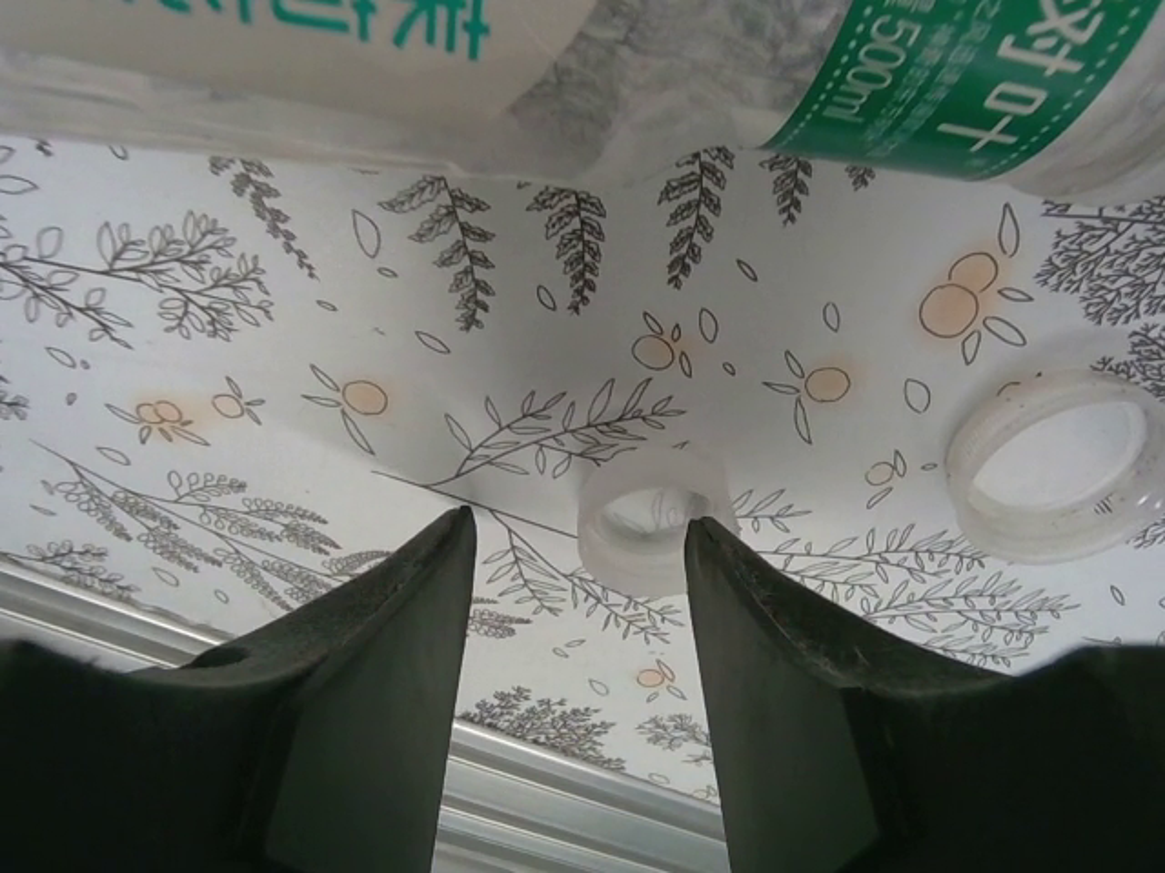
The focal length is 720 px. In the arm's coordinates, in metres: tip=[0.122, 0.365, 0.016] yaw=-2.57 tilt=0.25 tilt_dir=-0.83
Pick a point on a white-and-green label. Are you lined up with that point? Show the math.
White-and-green label: pixel (929, 86)
Spot straight below the gripper: (579, 508)
Offset right in the picture ≈ 0.035 m
Offset up in the picture ≈ 0.091 m
Picture right, in the arm's axes = (cos(yaw), sin(yaw)) = (cos(-2.57), sin(-2.57)) = (-0.841, -0.541)
Picture up, in the arm's axes = (-sin(yaw), cos(yaw)) = (0.541, -0.841)
Move = offset right * picture right + offset up * picture up = 0.035 * (-0.841, -0.541) + 0.091 * (0.541, -0.841) = (0.020, -0.095) m
Target = tip + move = (0.122, 0.365) + (0.020, -0.095) = (0.142, 0.270) m
Length of the move = sqrt(0.020^2 + (-0.095)^2) = 0.097 m
Lined up (within 0.02 m)? 0.097 >= 0.02, so no
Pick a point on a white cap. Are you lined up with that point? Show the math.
White cap: pixel (1053, 464)
Spot straight below the gripper: (579, 508)
Offset right in the picture ≈ 0.093 m
Offset up in the picture ≈ 0.016 m
Picture right, in the arm's axes = (cos(yaw), sin(yaw)) = (cos(-2.57), sin(-2.57)) = (-0.841, -0.541)
Picture up, in the arm's axes = (-sin(yaw), cos(yaw)) = (0.541, -0.841)
Move = offset right * picture right + offset up * picture up = 0.093 * (-0.841, -0.541) + 0.016 * (0.541, -0.841) = (-0.070, -0.064) m
Target = tip + move = (0.122, 0.365) + (-0.070, -0.064) = (0.052, 0.301) m
Length of the move = sqrt((-0.070)^2 + (-0.064)^2) = 0.095 m
Lined up (within 0.02 m)? 0.095 >= 0.02, so no
